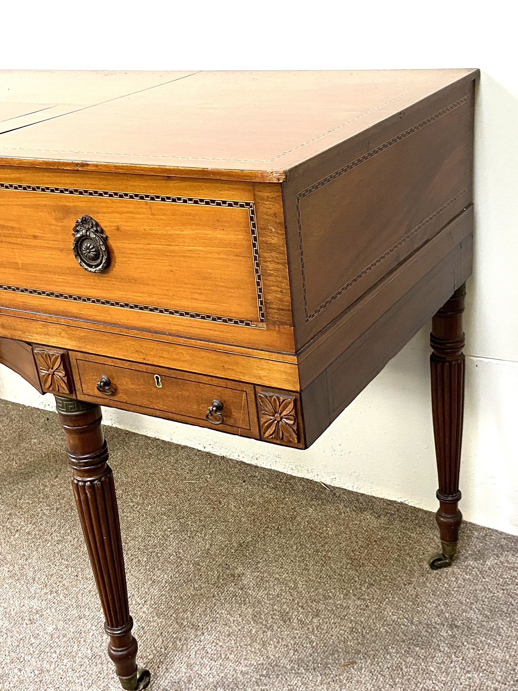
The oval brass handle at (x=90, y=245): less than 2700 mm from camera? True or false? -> true
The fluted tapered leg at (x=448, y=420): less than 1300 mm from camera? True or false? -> false
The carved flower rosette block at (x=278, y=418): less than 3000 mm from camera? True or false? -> true
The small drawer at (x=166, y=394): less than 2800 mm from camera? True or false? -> true
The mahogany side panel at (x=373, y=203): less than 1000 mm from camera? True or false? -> false
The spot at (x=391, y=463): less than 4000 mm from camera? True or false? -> true
